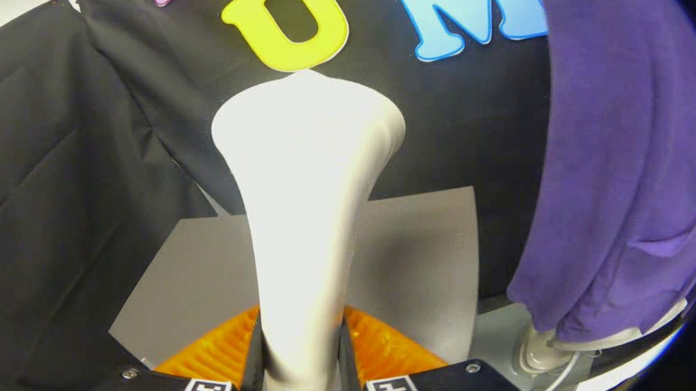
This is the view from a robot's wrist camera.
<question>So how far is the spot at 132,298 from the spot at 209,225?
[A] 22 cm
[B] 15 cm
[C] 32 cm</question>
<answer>[A] 22 cm</answer>
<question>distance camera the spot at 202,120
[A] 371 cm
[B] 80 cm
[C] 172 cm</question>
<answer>[B] 80 cm</answer>
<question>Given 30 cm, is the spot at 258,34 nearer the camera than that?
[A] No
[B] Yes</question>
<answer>[A] No</answer>
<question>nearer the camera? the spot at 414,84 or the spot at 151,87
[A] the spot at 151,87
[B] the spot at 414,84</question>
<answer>[B] the spot at 414,84</answer>
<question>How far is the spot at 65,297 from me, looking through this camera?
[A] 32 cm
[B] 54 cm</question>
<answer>[B] 54 cm</answer>
